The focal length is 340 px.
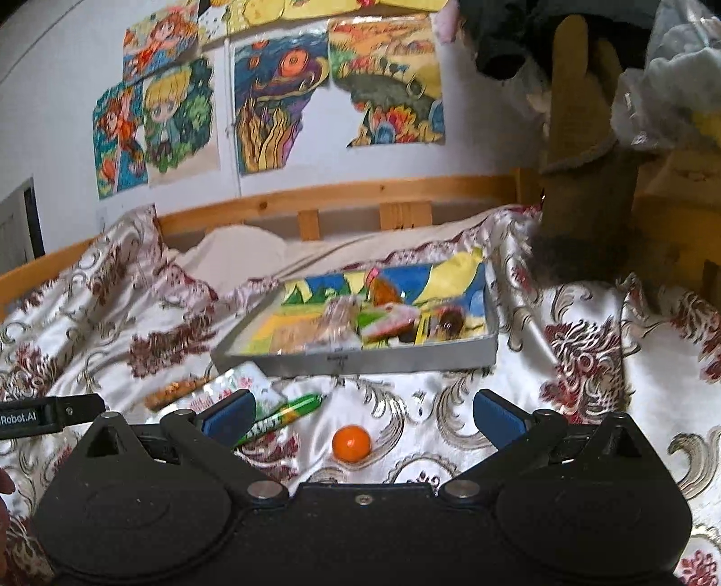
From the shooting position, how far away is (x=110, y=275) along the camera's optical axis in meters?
0.535

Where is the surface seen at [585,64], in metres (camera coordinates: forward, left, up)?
(0.255, -0.264, 0.296)

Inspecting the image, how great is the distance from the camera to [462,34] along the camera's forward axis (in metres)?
0.495

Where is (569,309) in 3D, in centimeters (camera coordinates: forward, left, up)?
(35.6, -24.9, 0.2)

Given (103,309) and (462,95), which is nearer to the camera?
(103,309)

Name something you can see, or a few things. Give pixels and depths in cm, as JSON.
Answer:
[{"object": "orange ball", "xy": [352, 443], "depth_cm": 26.7}, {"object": "green tube", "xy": [284, 417], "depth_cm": 31.1}]

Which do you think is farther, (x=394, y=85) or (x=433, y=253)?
(x=394, y=85)

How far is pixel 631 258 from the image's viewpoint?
1.101ft

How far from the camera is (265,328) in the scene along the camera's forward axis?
52.5 centimetres

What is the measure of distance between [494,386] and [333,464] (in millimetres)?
178

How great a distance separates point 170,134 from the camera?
0.744m

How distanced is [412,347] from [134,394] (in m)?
0.370

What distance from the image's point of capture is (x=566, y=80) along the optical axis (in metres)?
0.290

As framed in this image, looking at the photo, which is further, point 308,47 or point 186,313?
point 308,47

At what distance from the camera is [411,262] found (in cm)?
61.0

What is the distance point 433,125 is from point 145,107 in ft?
2.750

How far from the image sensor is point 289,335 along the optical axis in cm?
44.0

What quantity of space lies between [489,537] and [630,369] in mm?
268
